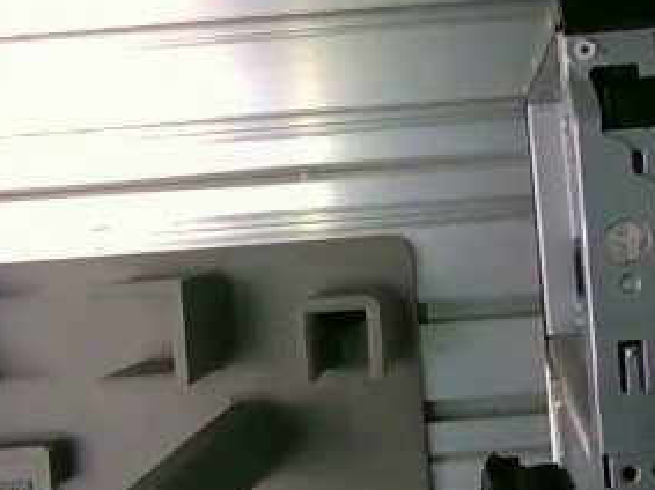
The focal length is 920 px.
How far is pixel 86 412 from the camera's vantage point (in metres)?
0.387

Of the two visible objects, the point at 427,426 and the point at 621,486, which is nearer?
the point at 621,486

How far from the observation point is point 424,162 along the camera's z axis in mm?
366

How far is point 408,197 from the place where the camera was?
0.368 meters

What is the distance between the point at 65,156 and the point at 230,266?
0.267 feet

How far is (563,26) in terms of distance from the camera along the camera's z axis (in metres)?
0.190

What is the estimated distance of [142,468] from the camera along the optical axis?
0.384 metres

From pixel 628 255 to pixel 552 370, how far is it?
17.0 cm

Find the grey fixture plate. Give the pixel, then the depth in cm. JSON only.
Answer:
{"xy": [216, 435], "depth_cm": 32.4}

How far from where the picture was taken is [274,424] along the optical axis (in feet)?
1.234

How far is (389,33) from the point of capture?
36.5cm

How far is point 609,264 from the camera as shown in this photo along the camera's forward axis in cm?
18.8

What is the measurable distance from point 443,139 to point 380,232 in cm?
4.5

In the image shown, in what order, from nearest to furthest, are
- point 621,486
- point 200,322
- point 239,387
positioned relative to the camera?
point 621,486 → point 200,322 → point 239,387

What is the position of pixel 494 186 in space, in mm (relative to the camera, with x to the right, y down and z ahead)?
(67, -23, 361)

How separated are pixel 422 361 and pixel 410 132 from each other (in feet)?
0.302

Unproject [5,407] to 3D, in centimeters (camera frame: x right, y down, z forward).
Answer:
(-12.6, 6.5, 39.3)
